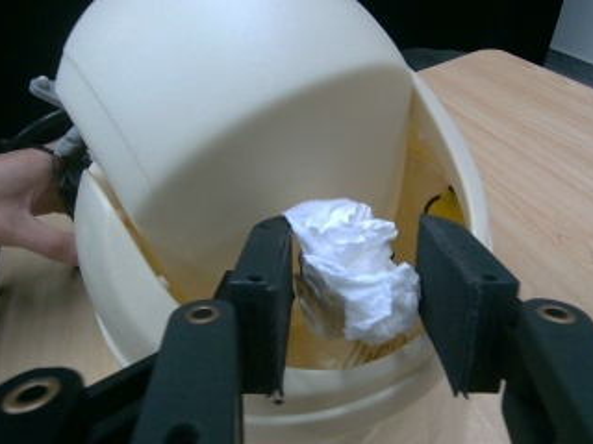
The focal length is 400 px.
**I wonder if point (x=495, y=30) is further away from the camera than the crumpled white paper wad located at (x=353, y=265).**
yes

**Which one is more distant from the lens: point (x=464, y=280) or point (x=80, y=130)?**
point (x=80, y=130)

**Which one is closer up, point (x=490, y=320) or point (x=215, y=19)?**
point (x=490, y=320)

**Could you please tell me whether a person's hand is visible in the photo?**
Yes, part of a hand can be seen at the left edge.

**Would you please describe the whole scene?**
A dark two-jawed gripper holds a crumpled white wad over the opening of a cream-coloured bin with a tilted, rounded lid. The bin stands on a light wood-look table, and something yellow shows inside it. A hand and some cables are at the left, against a mostly dark background.

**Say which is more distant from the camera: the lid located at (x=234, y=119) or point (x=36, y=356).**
point (x=36, y=356)

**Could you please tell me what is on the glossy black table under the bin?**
The table is actually light wood-coloured.

